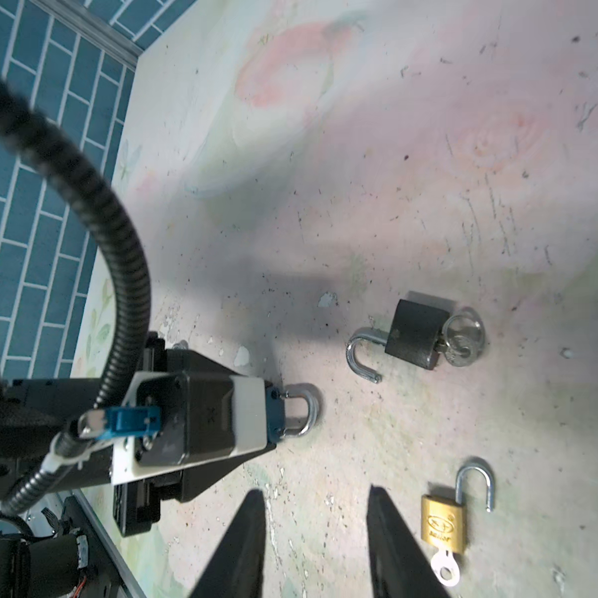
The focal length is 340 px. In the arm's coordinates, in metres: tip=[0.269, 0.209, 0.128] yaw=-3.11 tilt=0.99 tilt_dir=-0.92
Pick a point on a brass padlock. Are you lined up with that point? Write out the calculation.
Brass padlock: at (443, 514)
Going straight down, the gripper lands at: (451, 463)
Error right in the picture ≈ -0.004 m
Error up in the picture ≈ -0.021 m
Picture right, in the arm's axes = (cos(yaw), sin(yaw)) = (cos(-3.11), sin(-3.11)) = (-1.000, -0.032)
Picture up, in the arm's axes = (-sin(yaw), cos(yaw)) = (0.032, -1.000)
Move = error right × picture right + error up × picture up = -0.004 × (-1.000, -0.032) + (-0.021) × (0.032, -1.000) = (0.003, 0.021) m
Target = tip + move = (0.269, 0.209) + (0.003, 0.021) = (0.272, 0.230) m
Length of the move = √(0.003² + 0.021²) = 0.021 m
Lined up (within 0.02 m)? 0.021 ≥ 0.02, so no
